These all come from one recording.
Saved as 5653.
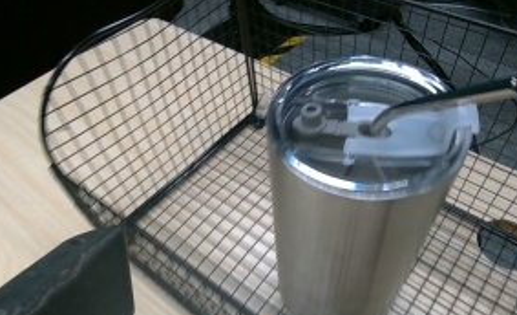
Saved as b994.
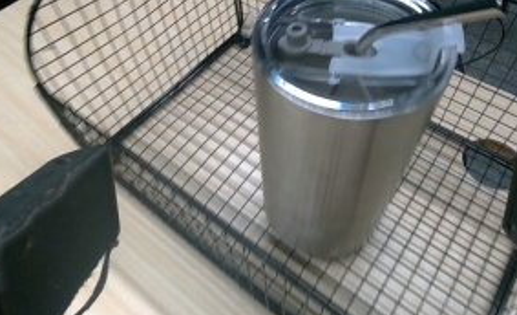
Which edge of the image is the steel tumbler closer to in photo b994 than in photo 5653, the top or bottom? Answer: Top.
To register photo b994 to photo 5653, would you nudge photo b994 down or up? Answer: Down.
